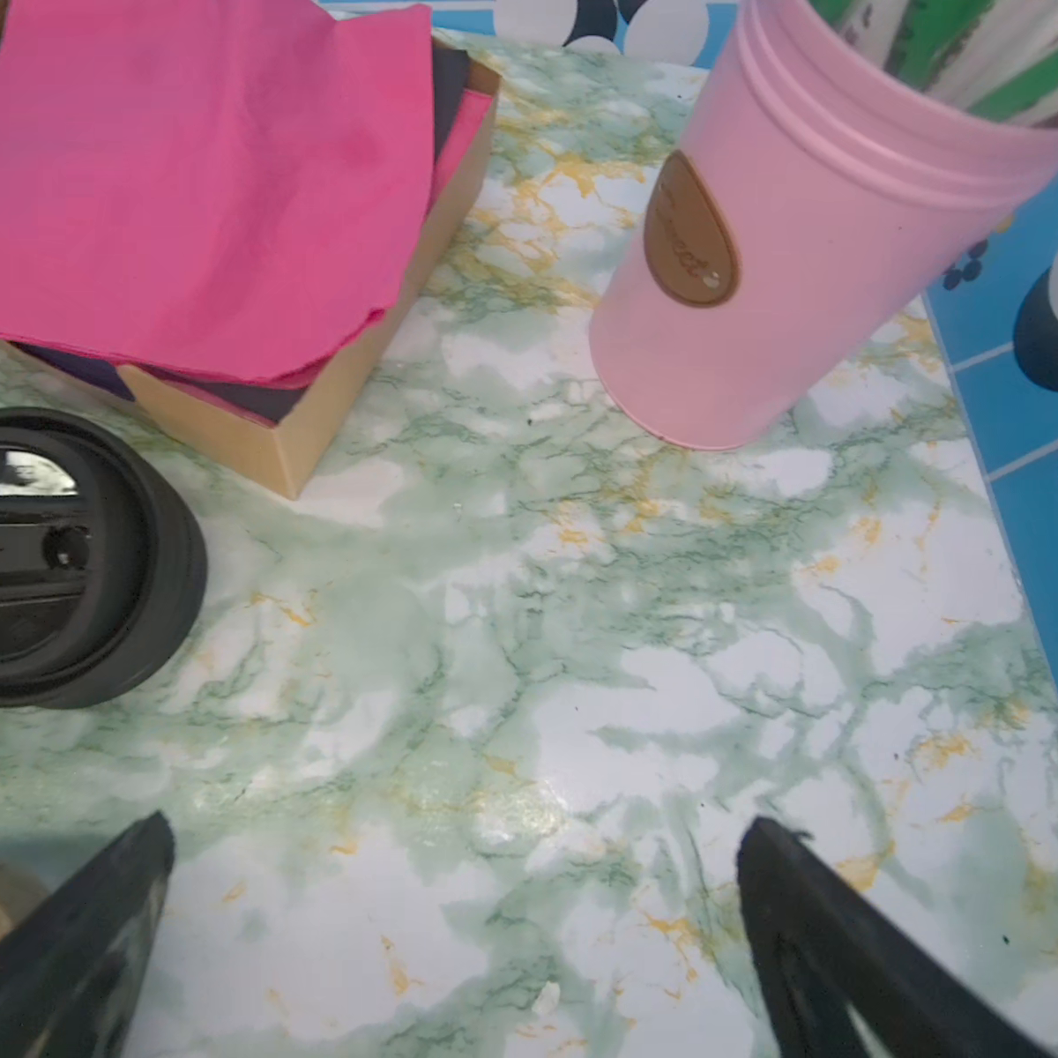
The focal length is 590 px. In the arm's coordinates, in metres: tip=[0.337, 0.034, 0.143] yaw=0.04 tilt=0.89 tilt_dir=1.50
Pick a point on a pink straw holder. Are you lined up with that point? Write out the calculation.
Pink straw holder: pixel (777, 266)
Going straight down, the gripper lands at: (393, 816)
Error right in the picture: about 0.112 m
Error up in the picture: about 0.156 m
Picture right, in the arm's axes = (cos(yaw), sin(yaw)) = (cos(0.04), sin(0.04)) = (0.999, 0.040)
Picture up, in the arm's axes = (-sin(yaw), cos(yaw)) = (-0.040, 0.999)
Move = error right * picture right + error up * picture up = 0.112 * (0.999, 0.040) + 0.156 * (-0.040, 0.999) = (0.106, 0.160) m
Goal = tip + move = (0.337, 0.034) + (0.106, 0.160) = (0.443, 0.194) m
Distance to move = sqrt(0.106^2 + 0.160^2) = 0.192 m
Lined up (within 0.02 m)? 0.192 >= 0.02, so no
